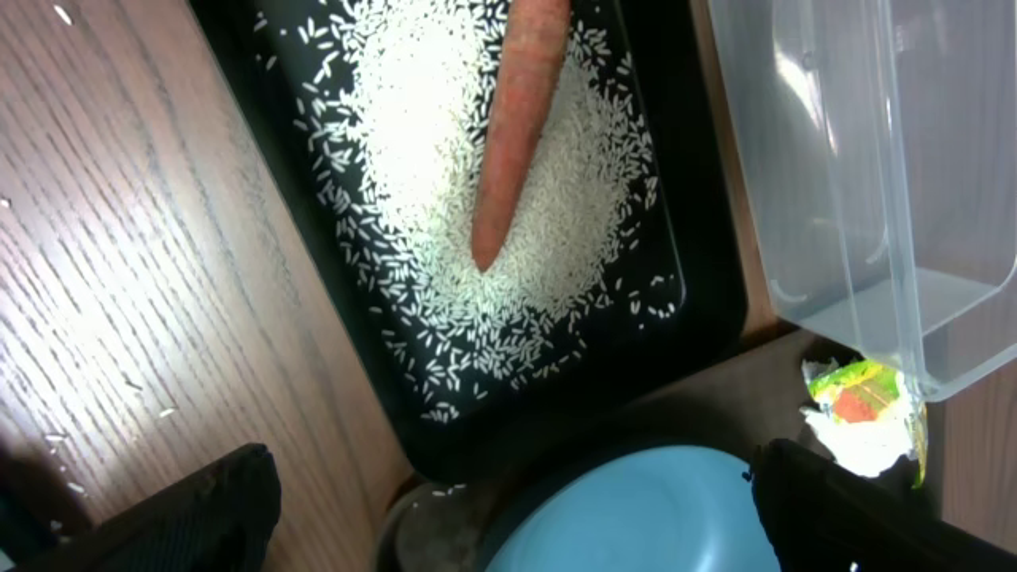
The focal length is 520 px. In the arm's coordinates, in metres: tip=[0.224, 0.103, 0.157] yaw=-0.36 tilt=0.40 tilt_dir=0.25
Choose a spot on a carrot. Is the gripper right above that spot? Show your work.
Carrot: pixel (534, 42)
Spot straight below the gripper: (398, 280)
Error right in the image ≈ 0.055 m
Error up in the image ≈ 0.105 m
Image right, in the arm's axes = (cos(yaw), sin(yaw)) = (cos(-0.36), sin(-0.36)) = (0.936, -0.352)
Image up, in the arm's axes = (-sin(yaw), cos(yaw)) = (0.352, 0.936)
Move = error right × image right + error up × image up = 0.055 × (0.936, -0.352) + 0.105 × (0.352, 0.936) = (0.088, 0.079) m
New position = tip + move = (0.224, 0.103) + (0.088, 0.079) = (0.312, 0.182) m
Distance to move = √(0.088² + 0.079²) = 0.118 m
Lined up (within 0.02 m)? 0.118 ≥ 0.02, so no
